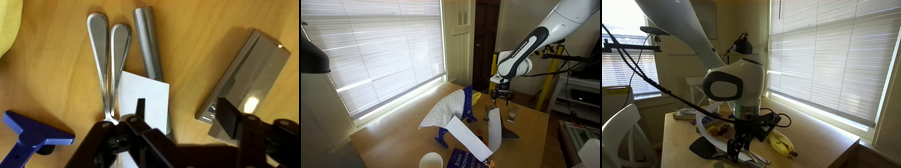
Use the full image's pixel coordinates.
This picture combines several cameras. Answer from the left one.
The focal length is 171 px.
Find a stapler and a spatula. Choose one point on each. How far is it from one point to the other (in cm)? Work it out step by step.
Stapler: at (248, 79), depth ≈ 18.8 cm
Spatula: at (149, 44), depth ≈ 18.8 cm
Offset across the image ≈ 11.5 cm
Depth offset = 18.8 − 18.8 = 0.0 cm
Straight-line distance = √(offset across the image² + depth offset²) = √(11.5² + 0.0²) = 11.5 cm
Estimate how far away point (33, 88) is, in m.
0.230
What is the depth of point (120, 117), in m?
0.249
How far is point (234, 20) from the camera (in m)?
0.199
